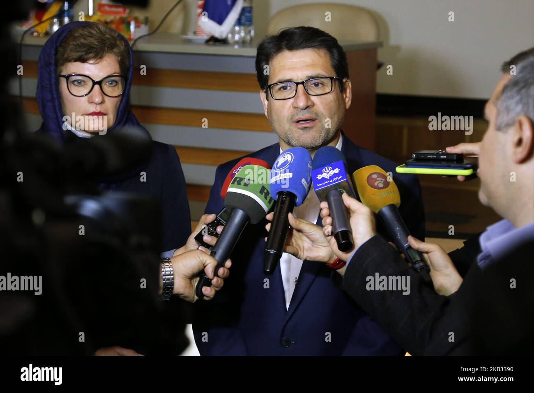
> How far from the camera would you say the blue microphone seen at (286,198) is? Report lengths in m.
1.62 metres
> How far from the camera would you say the man's eyeglasses seen at (307,85) is? Report lengths in m.
1.96 metres
> How far from the camera would you say the green phone case is? Report lengths in m.
1.58 metres
